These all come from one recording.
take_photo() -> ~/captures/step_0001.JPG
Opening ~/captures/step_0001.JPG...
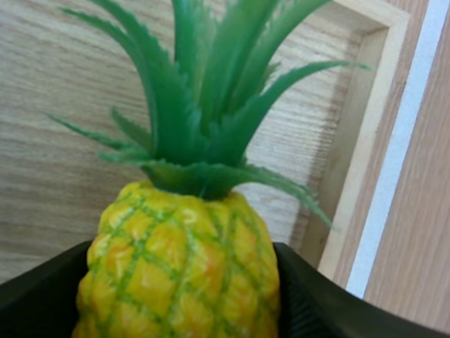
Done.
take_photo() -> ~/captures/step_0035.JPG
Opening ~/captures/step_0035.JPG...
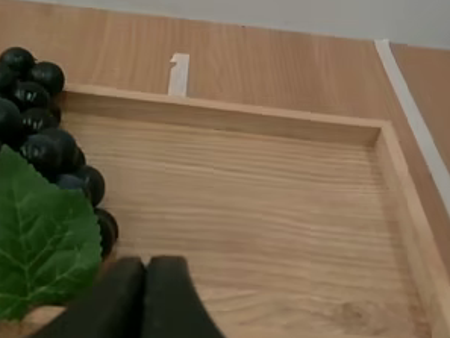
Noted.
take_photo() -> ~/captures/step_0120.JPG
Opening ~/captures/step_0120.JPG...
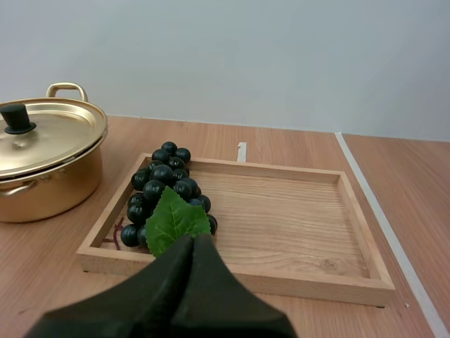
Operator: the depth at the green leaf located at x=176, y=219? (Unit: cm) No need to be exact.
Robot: Maybe 22 cm.
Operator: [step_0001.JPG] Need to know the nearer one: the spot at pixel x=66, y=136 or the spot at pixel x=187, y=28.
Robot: I'd say the spot at pixel x=187, y=28.
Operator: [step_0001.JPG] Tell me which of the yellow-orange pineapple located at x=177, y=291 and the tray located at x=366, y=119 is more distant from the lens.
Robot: I think the tray.
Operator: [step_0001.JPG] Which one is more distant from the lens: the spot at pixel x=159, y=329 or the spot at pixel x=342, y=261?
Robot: That's the spot at pixel x=342, y=261.
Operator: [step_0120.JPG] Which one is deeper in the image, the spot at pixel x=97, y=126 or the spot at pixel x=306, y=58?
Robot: It would be the spot at pixel x=306, y=58.
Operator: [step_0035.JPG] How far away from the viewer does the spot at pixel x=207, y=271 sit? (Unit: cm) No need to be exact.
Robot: It's 27 cm away.
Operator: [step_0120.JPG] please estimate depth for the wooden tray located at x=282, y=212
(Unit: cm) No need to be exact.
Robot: Maybe 30 cm.
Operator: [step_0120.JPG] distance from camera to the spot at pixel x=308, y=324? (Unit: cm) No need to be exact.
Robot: About 21 cm from the camera.
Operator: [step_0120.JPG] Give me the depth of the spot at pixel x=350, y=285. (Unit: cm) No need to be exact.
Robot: Approximately 22 cm.
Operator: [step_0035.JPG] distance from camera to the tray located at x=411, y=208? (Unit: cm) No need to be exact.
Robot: Maybe 30 cm.
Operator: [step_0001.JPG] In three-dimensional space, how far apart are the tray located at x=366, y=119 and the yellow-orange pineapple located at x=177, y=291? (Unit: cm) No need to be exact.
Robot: Straight line: 10 cm.
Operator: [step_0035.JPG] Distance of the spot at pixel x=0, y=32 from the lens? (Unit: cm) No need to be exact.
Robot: It's about 42 cm away.
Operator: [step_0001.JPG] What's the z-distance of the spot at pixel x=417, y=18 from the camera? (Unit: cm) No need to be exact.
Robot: I'd say 16 cm.
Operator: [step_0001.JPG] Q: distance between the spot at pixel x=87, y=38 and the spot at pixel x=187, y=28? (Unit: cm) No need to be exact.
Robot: approx 5 cm
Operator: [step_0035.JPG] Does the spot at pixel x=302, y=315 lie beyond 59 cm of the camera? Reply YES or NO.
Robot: NO
